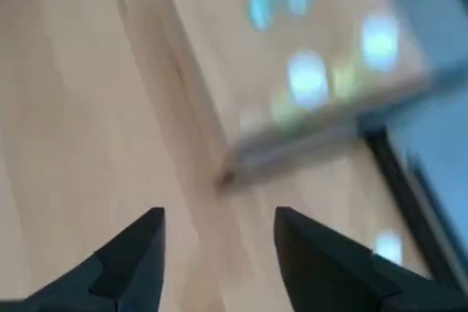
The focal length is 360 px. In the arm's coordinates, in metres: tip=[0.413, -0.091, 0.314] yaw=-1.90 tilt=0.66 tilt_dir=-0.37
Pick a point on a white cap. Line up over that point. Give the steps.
White cap: at (309, 87)
Spot straight below the gripper: (188, 257)
Offset right in the image ≈ 0.081 m
Offset up in the image ≈ 0.111 m
Image right, in the arm's axes = (cos(yaw), sin(yaw)) = (cos(-1.90), sin(-1.90)) = (-0.323, -0.946)
Image up, in the arm's axes = (-sin(yaw), cos(yaw)) = (0.946, -0.323)
Move = offset right · image right + offset up · image up = 0.081 · (-0.323, -0.946) + 0.111 · (0.946, -0.323) = (0.079, -0.112) m
Goal = tip + move = (0.413, -0.091) + (0.079, -0.112) = (0.492, -0.203) m
Length of the move = √(0.079² + (-0.112)²) = 0.137 m
Lined up before moving (within 0.02 m)? 0.137 ≥ 0.02, so no
